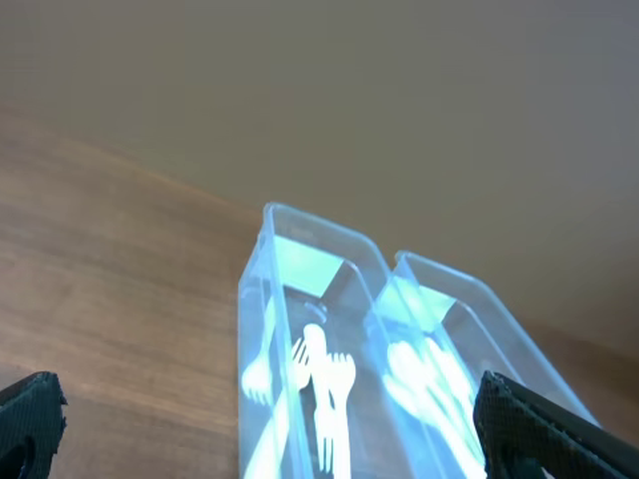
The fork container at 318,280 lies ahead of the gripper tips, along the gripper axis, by 35.5 cm.
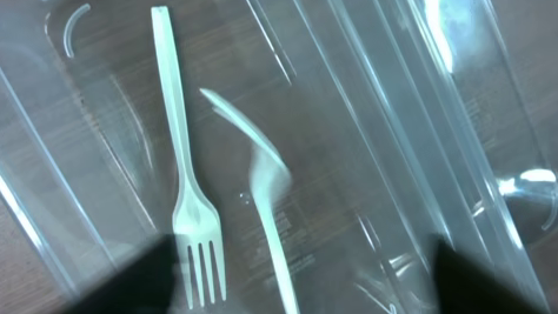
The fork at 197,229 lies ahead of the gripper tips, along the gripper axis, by 10.7 cm.
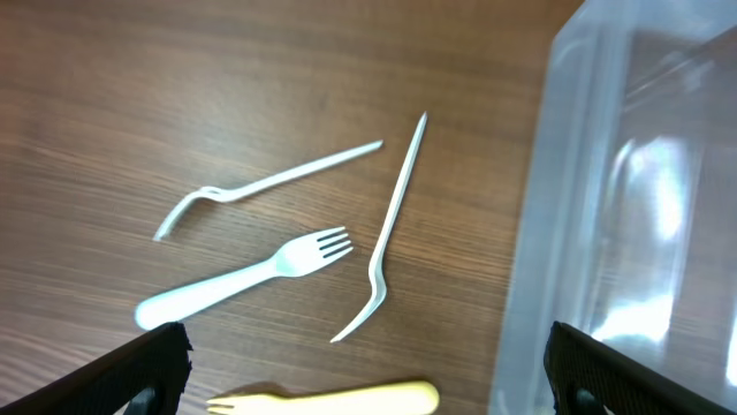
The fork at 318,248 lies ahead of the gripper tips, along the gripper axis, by 15.3 cm.
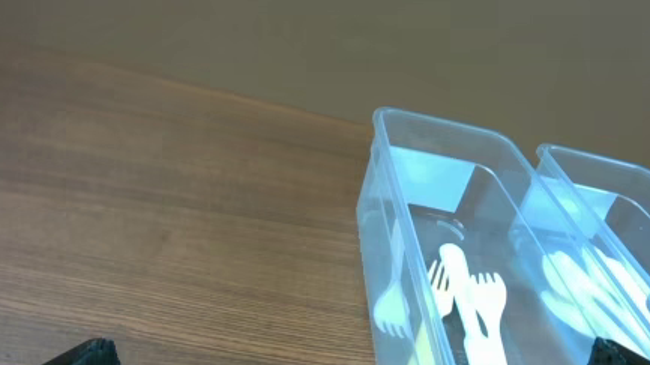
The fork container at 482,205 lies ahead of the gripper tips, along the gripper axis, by 35.8 cm.
